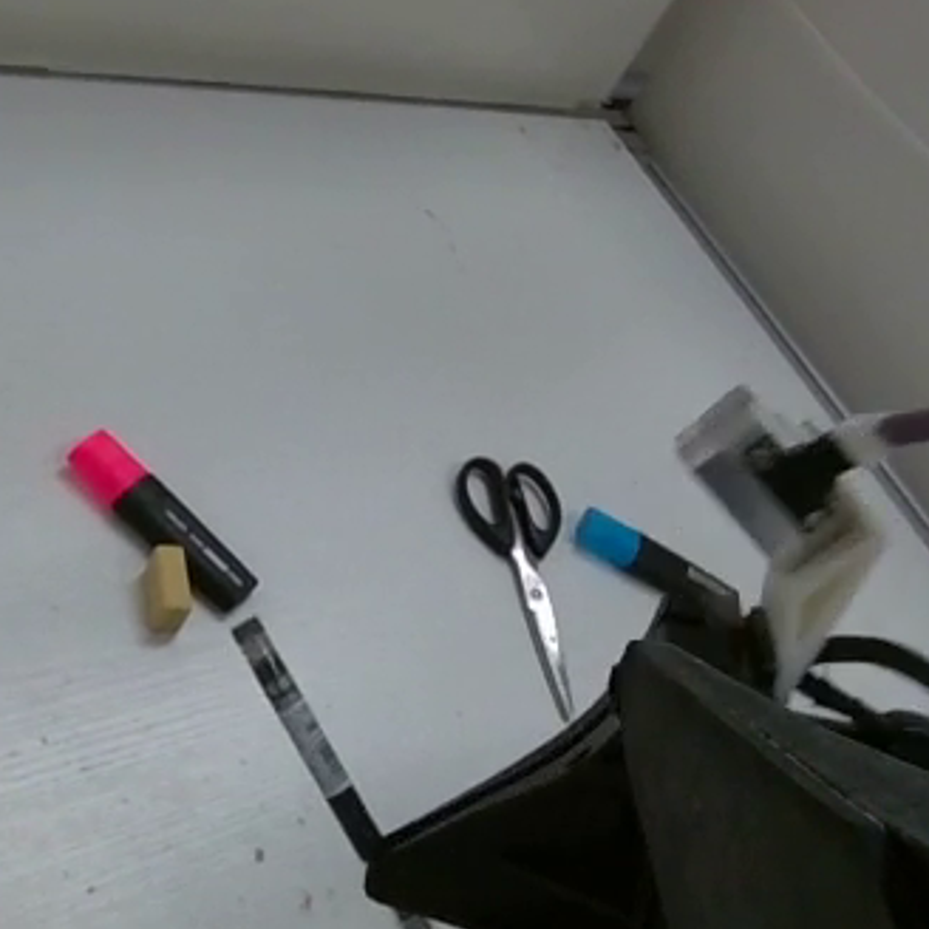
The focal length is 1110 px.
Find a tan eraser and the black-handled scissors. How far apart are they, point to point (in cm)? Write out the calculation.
Tan eraser: at (165, 576), depth ≈ 48.2 cm
Black-handled scissors: at (511, 514), depth ≈ 61.3 cm
Offset across the image ≈ 17.4 cm
Depth offset = 61.3 - 48.2 = 13.1 cm
Straight-line distance = √(offset across the image² + depth offset²) = √(17.4² + 13.1²) = 21.8 cm
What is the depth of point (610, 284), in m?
0.799
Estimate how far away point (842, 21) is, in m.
0.836
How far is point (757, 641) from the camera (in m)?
0.281
